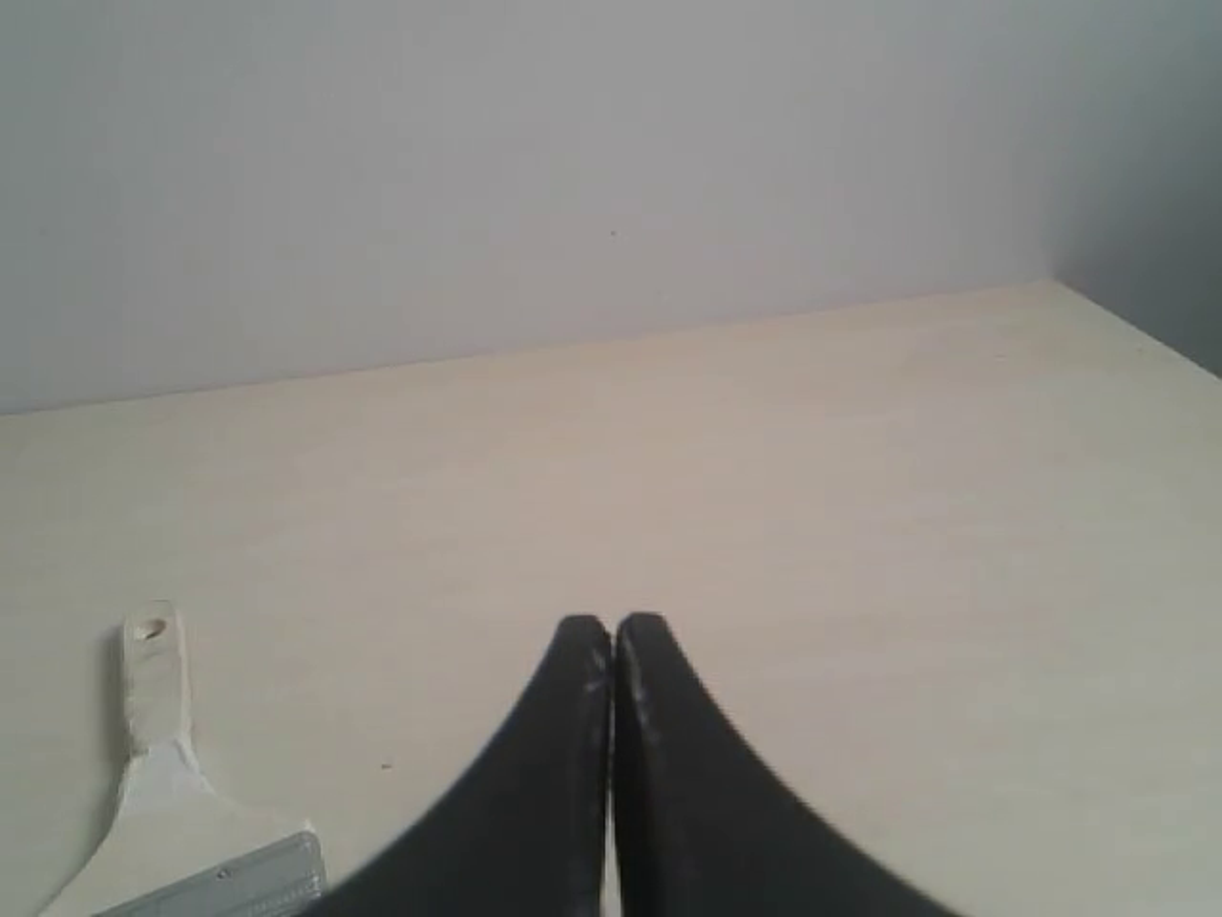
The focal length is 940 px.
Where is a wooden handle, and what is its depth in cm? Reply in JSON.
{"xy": [155, 640], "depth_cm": 41.8}
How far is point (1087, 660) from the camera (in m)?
0.384
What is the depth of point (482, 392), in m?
0.616
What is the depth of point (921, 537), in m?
0.459
